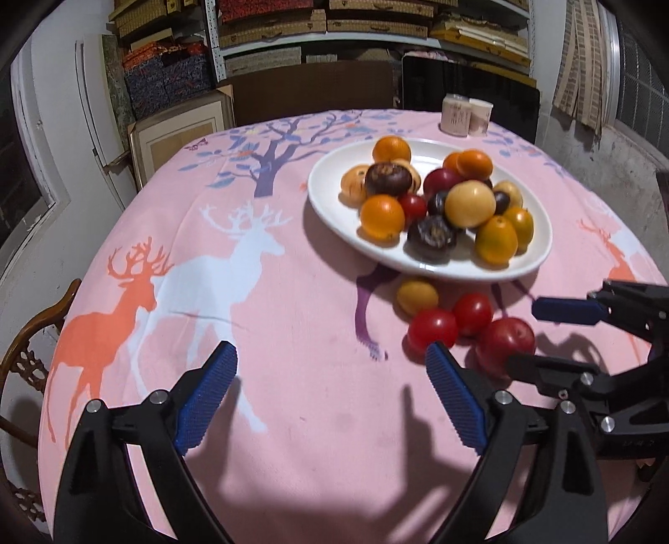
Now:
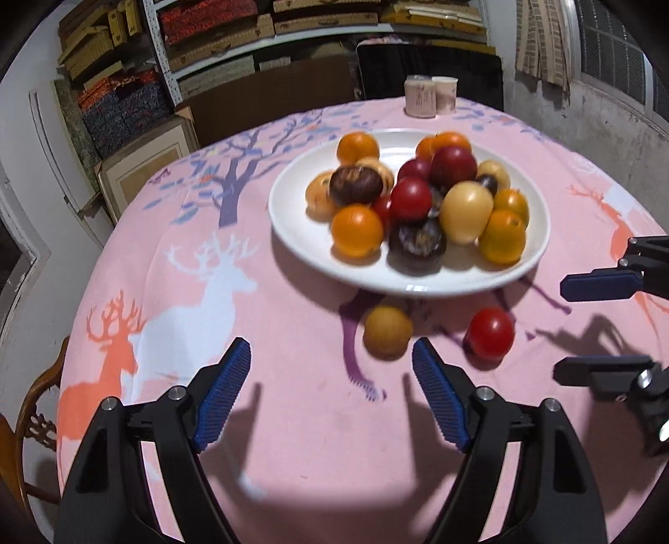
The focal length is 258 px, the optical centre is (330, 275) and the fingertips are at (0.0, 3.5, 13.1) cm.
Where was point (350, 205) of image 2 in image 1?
[380, 194]
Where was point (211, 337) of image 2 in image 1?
[235, 288]
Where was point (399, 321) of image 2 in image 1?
[409, 293]
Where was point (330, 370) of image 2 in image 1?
[341, 329]
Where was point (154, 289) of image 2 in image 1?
[185, 239]
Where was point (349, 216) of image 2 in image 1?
[378, 203]
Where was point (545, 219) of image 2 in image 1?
[547, 239]
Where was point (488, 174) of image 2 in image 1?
[503, 192]
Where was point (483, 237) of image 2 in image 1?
[484, 238]
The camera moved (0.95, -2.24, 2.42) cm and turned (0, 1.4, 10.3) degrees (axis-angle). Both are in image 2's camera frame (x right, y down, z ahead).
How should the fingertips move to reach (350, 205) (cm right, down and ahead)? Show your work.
Match in image 1: (380, 194)
Lens distortion: too large to triangulate
Depth: about 18.5 cm
Right of the camera: about 1.4 cm
Down from the camera: about -5.2 cm
From the fingertips = (right, down, depth) - fingertips = (1.4, -5.2, 18.5) - (0.0, 3.5, 13.1) = (1.4, -8.7, 5.4) cm
Between the fingers? no
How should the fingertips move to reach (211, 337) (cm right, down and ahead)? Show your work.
Match in image 1: (235, 288)
Lens distortion: too large to triangulate
Depth: about 16.5 cm
Right of the camera: about -8.5 cm
Down from the camera: about 4.4 cm
From the fingertips = (right, down, depth) - fingertips = (-8.5, 4.4, 16.5) - (0.0, 3.5, 13.1) = (-8.5, 0.9, 3.4) cm
Between the fingers? no
